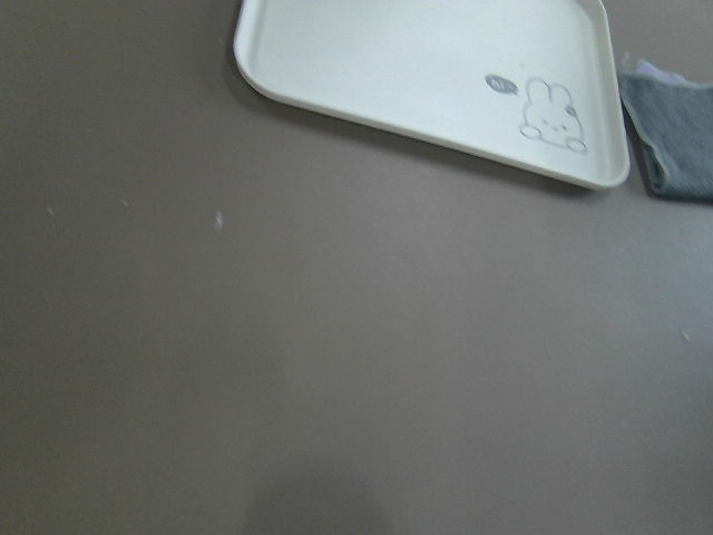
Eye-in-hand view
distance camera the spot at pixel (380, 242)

33.2 cm

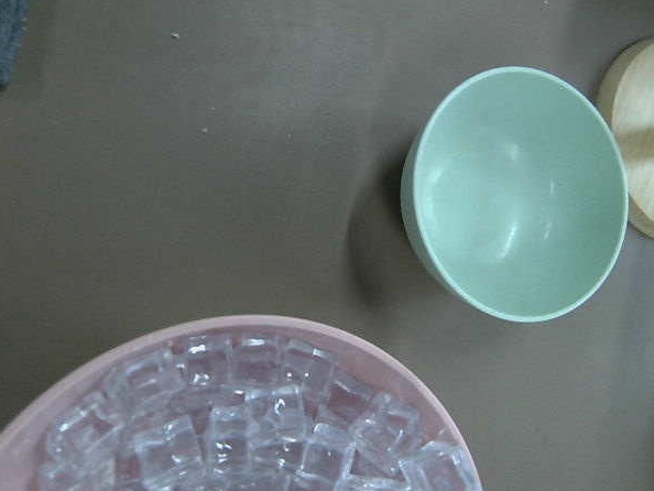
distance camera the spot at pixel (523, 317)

26.4 cm

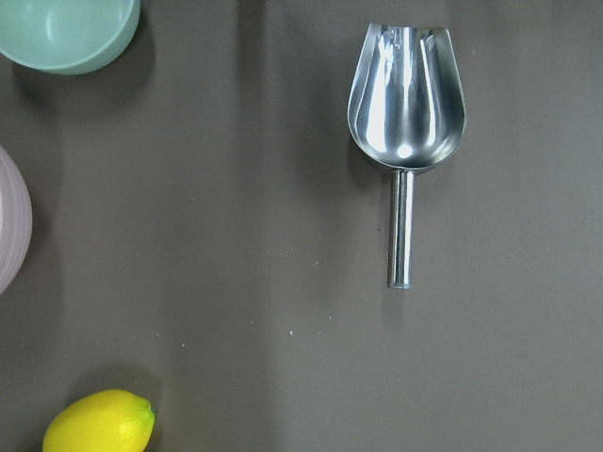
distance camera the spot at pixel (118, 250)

39.5 cm

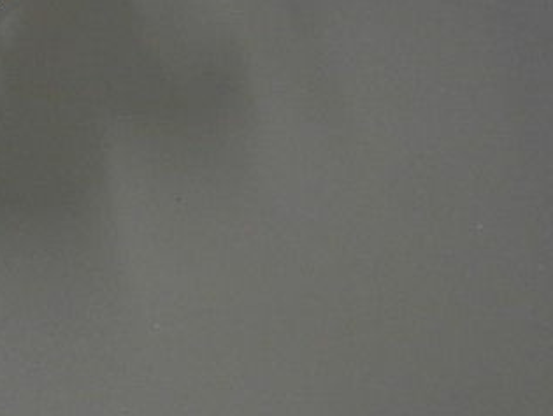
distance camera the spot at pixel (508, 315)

36.8 cm

